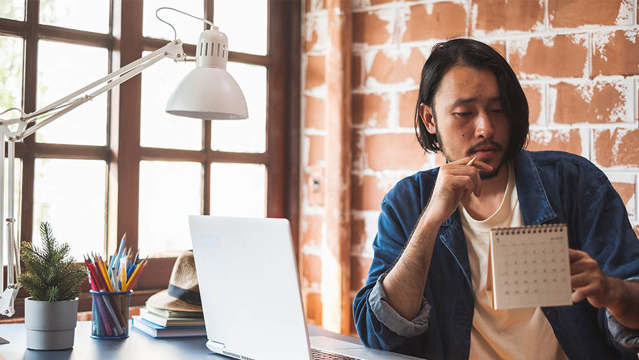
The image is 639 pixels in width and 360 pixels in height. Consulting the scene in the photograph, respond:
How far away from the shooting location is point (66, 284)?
1.34 m

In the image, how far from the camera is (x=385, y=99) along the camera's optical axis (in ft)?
7.09

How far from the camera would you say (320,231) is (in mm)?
2332

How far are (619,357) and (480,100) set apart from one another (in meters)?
0.65

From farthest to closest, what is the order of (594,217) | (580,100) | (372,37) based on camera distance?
1. (372,37)
2. (580,100)
3. (594,217)

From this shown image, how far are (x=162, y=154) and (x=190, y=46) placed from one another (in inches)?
16.3

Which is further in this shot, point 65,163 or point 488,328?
point 65,163

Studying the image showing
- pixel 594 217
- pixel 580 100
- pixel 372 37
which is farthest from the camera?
pixel 372 37

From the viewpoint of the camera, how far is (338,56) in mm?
2199

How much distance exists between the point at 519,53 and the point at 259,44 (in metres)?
1.02

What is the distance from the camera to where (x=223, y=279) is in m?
1.25

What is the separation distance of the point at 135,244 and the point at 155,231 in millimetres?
113

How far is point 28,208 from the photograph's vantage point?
1886 millimetres

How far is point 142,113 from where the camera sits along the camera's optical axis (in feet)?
6.96

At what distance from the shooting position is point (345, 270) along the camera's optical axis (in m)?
2.20

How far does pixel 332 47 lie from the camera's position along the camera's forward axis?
2217mm

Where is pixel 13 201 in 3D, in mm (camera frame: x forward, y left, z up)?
(1404, 715, -50)

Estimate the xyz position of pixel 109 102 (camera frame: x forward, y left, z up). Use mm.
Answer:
(2066, 720, 267)

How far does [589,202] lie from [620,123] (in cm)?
50

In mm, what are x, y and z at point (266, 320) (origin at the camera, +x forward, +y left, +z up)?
(1167, 103, -272)

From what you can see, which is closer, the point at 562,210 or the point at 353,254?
the point at 562,210

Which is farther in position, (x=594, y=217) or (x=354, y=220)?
(x=354, y=220)

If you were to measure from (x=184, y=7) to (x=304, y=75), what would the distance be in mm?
527
